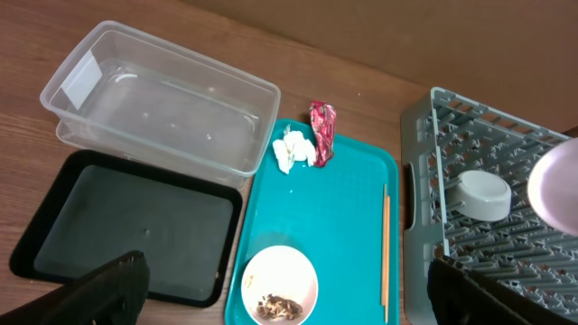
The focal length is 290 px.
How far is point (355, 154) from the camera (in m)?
0.642
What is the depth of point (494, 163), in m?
0.736
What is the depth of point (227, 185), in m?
0.490
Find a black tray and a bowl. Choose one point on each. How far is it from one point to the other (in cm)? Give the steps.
Black tray: pixel (155, 211), depth ≈ 47.2 cm
Bowl: pixel (280, 274), depth ≈ 48.1 cm
Difference across the image ≈ 22.7 cm
Depth difference = 48.1 - 47.2 = 0.9 cm
Straight-line distance = √(difference across the image² + depth difference²) = √(22.7² + 0.9²) = 22.7 cm
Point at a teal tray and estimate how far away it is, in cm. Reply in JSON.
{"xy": [316, 206], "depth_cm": 56.5}
